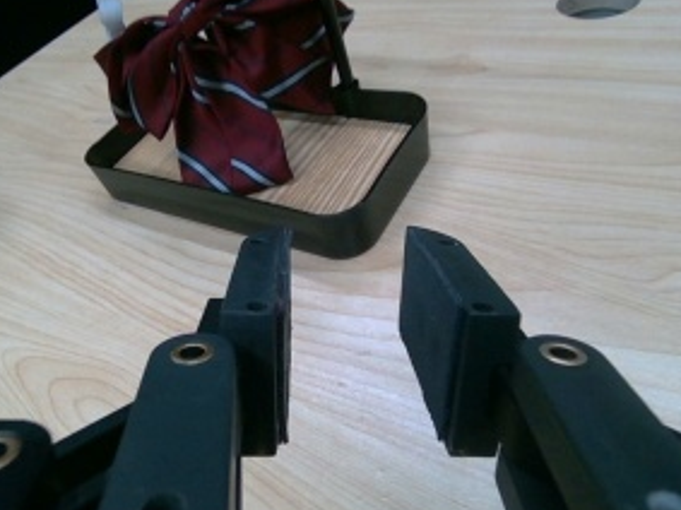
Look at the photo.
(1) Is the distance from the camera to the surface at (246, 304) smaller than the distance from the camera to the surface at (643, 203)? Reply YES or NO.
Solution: YES
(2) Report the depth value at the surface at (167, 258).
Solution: 11.0 in
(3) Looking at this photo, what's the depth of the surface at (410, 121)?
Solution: 11.5 in
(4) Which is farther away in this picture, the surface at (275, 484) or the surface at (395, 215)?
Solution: The surface at (395, 215)
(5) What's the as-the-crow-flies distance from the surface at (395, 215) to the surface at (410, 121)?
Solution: 2.4 in
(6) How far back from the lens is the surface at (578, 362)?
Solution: 2.8 in
